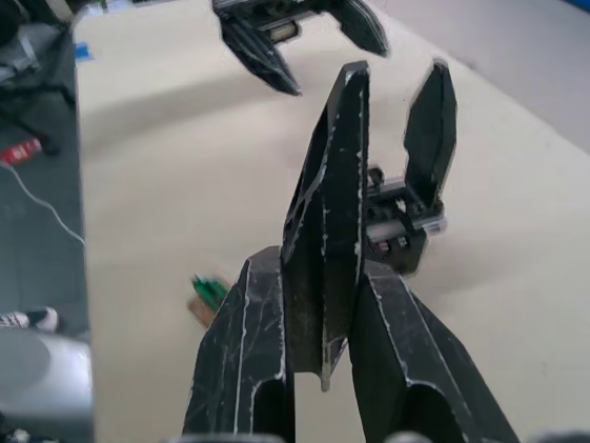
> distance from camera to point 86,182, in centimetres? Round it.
34 centimetres.
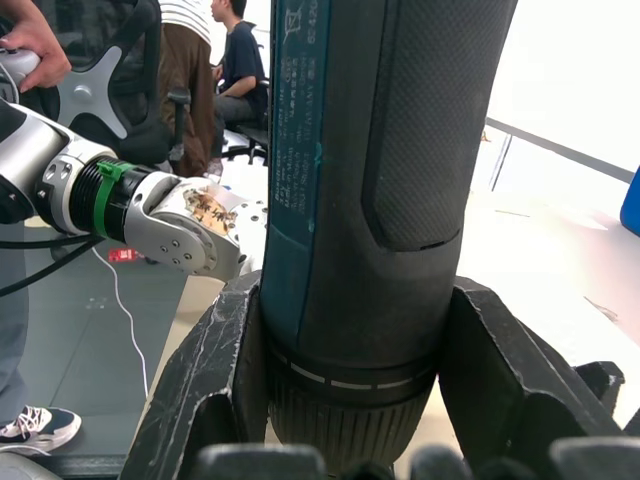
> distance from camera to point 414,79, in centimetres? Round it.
6 centimetres.
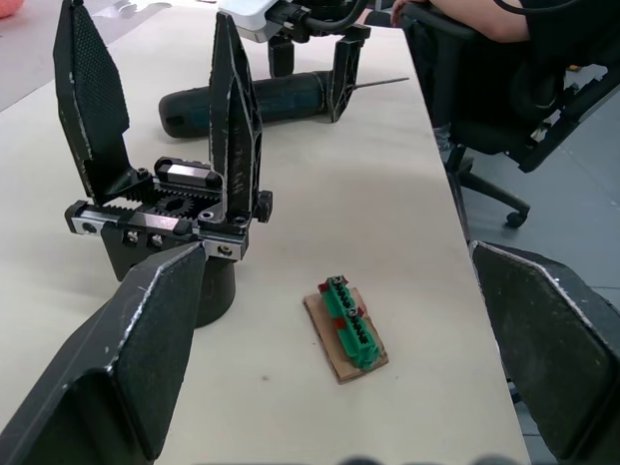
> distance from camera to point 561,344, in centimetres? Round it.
7 centimetres.
